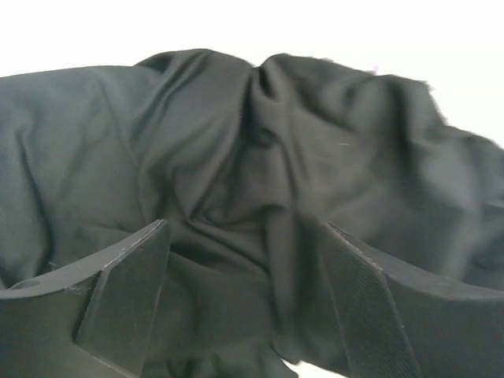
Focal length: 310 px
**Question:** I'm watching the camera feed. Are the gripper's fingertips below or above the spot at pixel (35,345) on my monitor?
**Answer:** Above.

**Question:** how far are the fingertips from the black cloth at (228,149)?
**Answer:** 0.040 m.

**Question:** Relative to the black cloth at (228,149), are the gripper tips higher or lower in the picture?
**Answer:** Lower.

